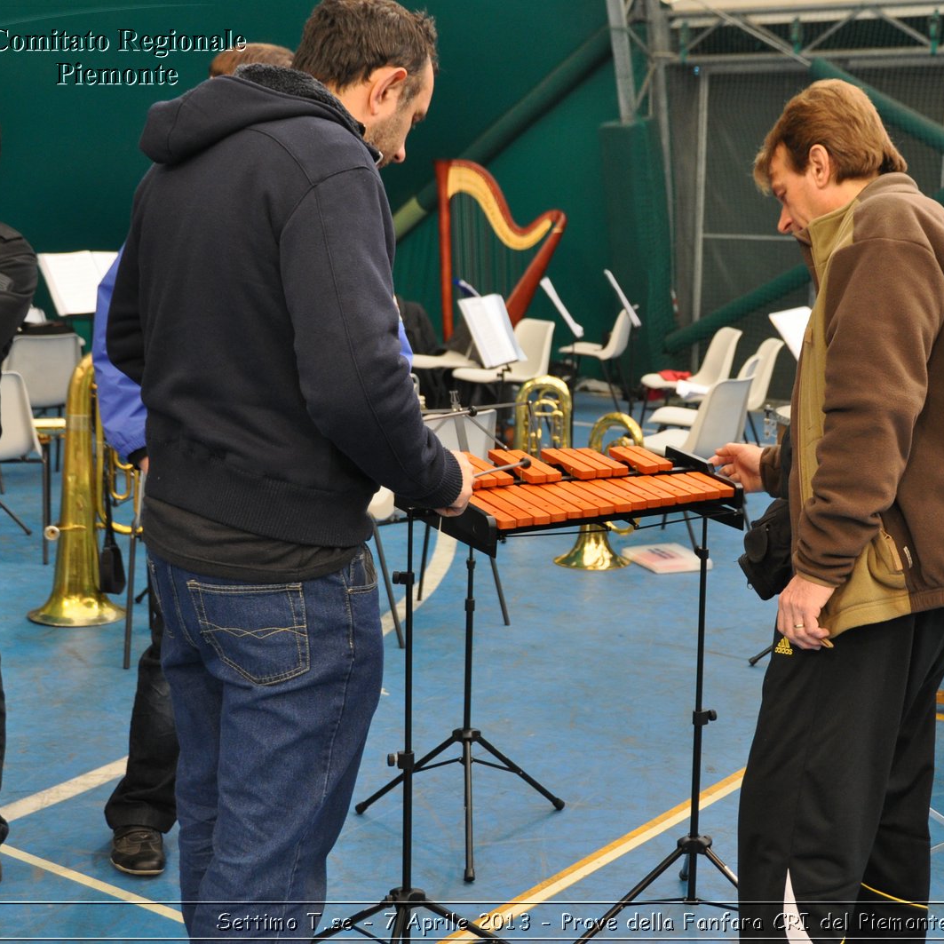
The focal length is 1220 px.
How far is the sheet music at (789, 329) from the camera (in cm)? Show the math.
Edges: (798, 306), (798, 360)
Real size ≈ 22.0 cm
Size in the image = 360 - 306 = 54 px
Distance = focal length * real size / size in the image = 1220 * 22.0 / 54 = 497.0 cm
